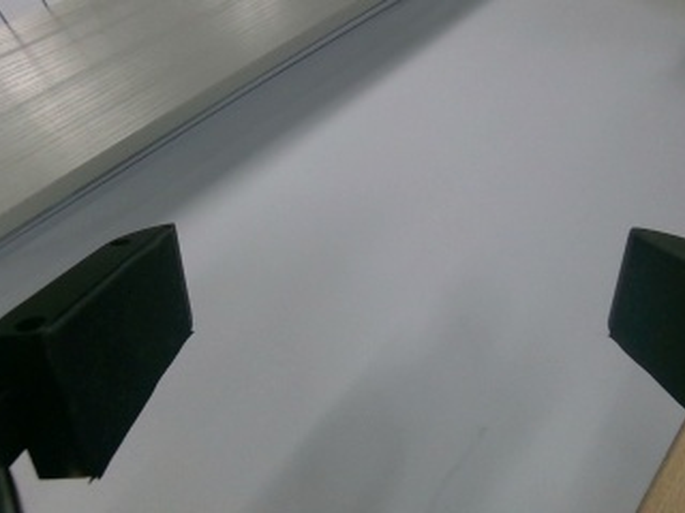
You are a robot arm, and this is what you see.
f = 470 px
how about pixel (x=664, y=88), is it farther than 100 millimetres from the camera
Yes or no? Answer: yes
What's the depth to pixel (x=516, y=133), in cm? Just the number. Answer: 22.2
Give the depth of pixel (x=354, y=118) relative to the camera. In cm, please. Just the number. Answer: 23.7
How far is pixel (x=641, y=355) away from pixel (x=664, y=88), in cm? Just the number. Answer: 21.5
